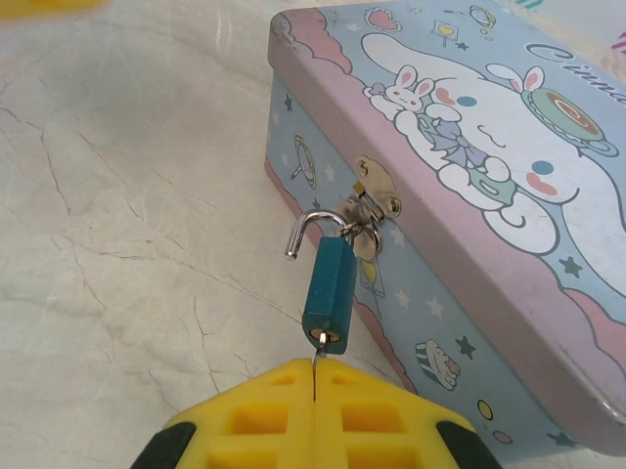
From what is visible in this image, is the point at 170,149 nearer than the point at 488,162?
No

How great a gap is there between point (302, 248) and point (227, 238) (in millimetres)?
34

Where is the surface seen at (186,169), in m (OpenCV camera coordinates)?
(-0.062, -0.034, 0.194)

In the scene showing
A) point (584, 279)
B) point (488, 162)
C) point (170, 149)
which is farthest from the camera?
point (170, 149)

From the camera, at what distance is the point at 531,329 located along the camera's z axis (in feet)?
0.275

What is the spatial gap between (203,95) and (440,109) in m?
0.157

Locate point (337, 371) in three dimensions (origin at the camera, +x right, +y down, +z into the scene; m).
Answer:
(0.006, 0.029, 0.083)

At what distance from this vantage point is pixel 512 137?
12.3 cm

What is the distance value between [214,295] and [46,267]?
0.220ft

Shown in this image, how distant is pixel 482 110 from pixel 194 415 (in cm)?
12.5

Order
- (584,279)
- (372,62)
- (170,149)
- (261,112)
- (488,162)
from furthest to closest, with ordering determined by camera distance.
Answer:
(261,112) → (170,149) → (372,62) → (488,162) → (584,279)

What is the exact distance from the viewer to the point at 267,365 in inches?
5.59

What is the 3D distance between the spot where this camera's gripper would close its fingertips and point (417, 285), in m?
0.045

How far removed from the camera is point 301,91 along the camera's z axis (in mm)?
136

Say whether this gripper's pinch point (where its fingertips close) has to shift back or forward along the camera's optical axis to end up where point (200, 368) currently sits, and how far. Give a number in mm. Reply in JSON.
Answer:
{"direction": "forward", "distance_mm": 45}

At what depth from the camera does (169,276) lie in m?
0.157

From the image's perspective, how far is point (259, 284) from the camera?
0.162 meters

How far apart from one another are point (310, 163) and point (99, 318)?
9.9 centimetres

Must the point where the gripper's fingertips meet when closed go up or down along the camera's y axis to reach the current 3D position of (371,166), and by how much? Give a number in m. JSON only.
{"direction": "up", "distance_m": 0.056}

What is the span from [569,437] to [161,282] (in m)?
0.139

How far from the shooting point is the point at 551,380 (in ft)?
0.277

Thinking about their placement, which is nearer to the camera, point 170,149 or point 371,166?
point 371,166

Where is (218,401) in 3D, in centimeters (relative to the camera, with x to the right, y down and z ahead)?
(-1.7, 3.1, 7.1)

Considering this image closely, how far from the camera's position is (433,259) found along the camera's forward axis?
0.339ft

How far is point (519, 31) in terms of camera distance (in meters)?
0.175

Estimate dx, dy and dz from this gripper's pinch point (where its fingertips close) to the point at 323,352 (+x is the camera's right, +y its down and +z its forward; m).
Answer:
(0.002, -0.005, 0.006)

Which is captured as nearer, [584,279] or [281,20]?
[584,279]
